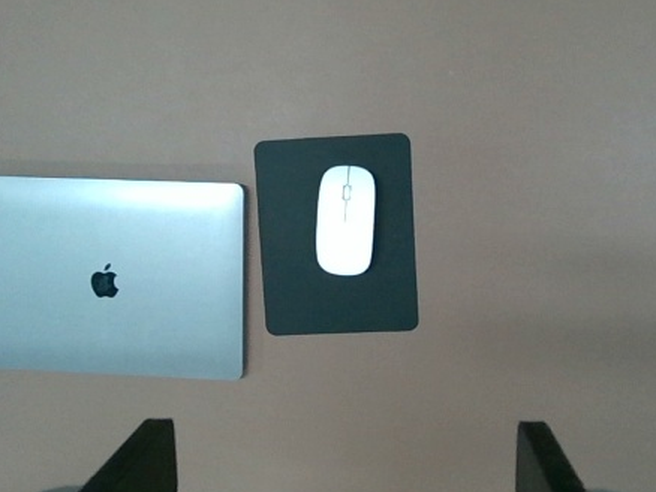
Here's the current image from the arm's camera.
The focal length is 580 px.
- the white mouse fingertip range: 44.2 cm
